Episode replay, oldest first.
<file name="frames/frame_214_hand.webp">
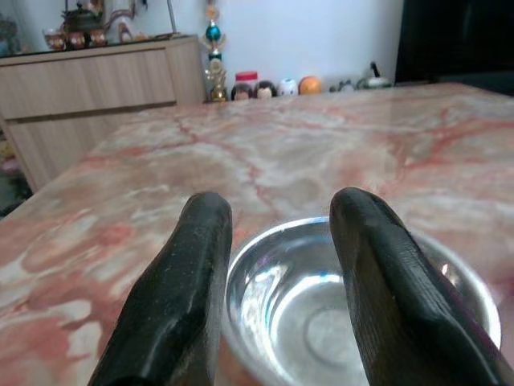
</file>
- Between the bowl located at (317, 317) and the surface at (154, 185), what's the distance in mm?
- about 305 millimetres
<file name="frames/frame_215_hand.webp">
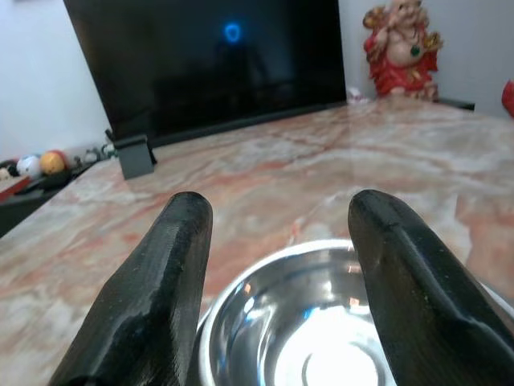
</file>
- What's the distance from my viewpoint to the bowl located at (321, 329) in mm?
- about 219 millimetres
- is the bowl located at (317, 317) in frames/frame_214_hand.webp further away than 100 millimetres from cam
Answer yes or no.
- yes
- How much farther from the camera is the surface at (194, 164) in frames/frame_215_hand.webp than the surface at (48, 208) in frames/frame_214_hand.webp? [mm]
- 261 millimetres
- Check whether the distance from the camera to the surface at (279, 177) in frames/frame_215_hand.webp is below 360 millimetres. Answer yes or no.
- no
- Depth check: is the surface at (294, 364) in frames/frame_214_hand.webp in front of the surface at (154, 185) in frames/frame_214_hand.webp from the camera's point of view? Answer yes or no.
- yes
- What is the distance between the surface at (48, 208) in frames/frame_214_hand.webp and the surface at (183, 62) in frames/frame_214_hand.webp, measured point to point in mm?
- about 822 millimetres
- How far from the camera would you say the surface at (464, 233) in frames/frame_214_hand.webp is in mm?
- about 293 millimetres
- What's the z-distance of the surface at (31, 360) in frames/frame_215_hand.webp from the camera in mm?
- about 263 millimetres
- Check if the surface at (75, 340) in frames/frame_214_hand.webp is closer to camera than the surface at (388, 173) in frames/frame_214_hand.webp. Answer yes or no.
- yes
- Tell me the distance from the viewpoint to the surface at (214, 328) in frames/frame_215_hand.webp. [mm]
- about 191 millimetres
